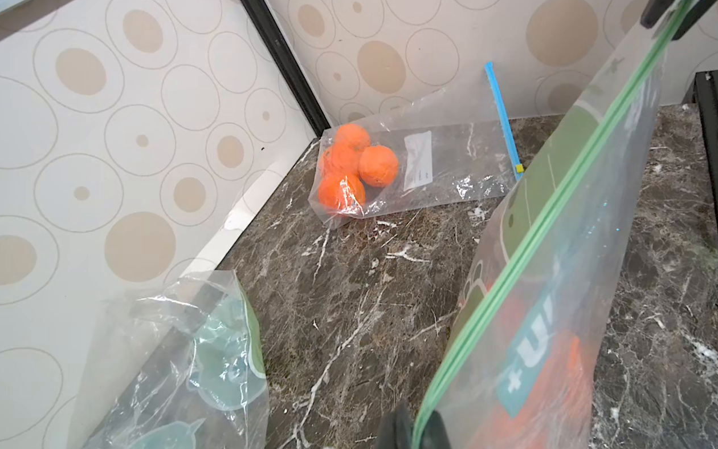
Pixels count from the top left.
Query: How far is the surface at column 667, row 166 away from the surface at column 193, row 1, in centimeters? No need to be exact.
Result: Approximately 77 cm.
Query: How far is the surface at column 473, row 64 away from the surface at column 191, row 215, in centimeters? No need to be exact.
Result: Approximately 56 cm.
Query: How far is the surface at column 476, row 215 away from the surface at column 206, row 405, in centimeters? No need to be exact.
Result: Approximately 38 cm.
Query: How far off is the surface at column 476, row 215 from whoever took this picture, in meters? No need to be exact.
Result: Approximately 0.52 m.
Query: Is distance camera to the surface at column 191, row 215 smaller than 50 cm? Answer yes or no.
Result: No.
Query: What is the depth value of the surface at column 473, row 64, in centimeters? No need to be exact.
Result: Approximately 66 cm.
